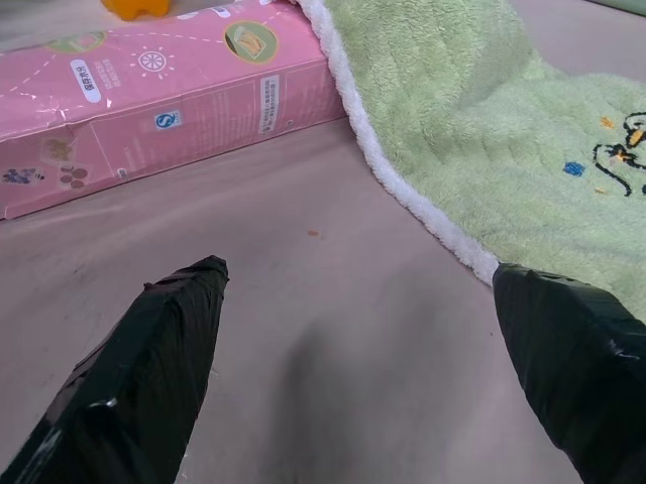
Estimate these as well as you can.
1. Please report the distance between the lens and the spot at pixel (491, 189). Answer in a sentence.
It's 0.191 metres away.
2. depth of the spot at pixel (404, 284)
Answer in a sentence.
That's 0.156 metres.
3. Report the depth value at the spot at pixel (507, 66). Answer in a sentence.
The camera is 0.238 metres from the spot at pixel (507, 66).
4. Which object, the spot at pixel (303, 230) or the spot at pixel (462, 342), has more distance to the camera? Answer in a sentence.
My answer is the spot at pixel (303, 230).
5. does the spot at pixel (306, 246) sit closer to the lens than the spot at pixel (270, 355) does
no
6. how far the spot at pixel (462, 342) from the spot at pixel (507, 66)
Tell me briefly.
Around 0.182 metres.
